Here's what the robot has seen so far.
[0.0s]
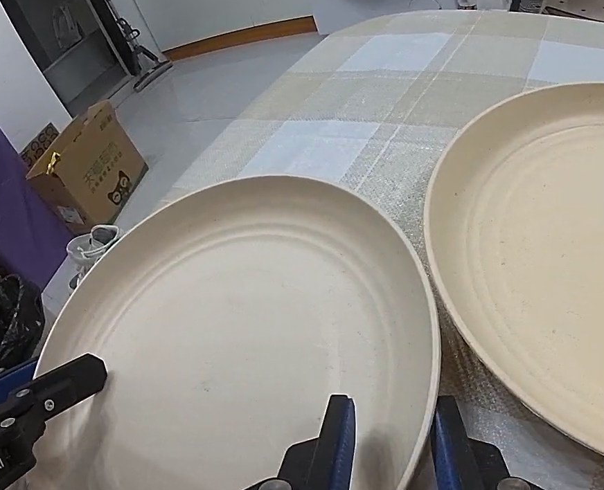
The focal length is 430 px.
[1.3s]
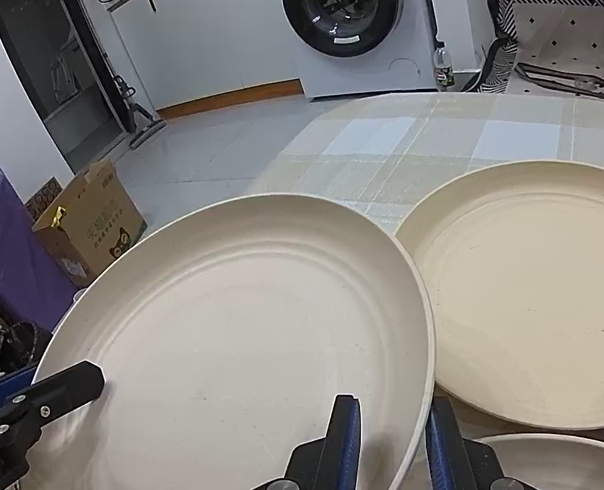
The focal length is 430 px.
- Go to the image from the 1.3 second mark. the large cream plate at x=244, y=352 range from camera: 17 centimetres
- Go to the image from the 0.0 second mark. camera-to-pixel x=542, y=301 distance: 14 centimetres
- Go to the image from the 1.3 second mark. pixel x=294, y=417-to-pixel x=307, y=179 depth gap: 26 centimetres
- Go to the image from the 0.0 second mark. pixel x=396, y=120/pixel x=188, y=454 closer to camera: pixel x=188, y=454
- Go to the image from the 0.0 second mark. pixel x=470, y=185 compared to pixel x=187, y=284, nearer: pixel x=470, y=185
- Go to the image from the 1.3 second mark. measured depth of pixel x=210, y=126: 233 centimetres
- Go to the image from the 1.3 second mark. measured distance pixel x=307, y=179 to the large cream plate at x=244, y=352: 26 centimetres
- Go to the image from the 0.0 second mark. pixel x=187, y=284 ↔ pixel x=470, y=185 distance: 15 centimetres
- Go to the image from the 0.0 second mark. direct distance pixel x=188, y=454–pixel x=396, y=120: 21 centimetres
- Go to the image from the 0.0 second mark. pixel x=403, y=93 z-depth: 26 centimetres
